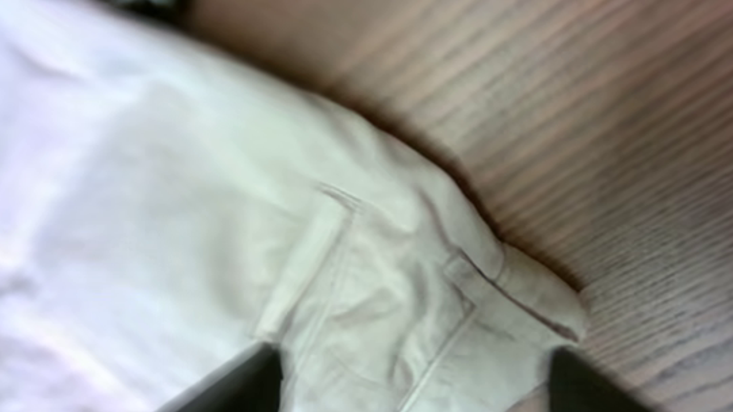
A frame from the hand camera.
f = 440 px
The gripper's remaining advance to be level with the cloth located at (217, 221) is one hundred six millimetres.
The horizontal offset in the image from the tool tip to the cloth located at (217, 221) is ninety millimetres left.
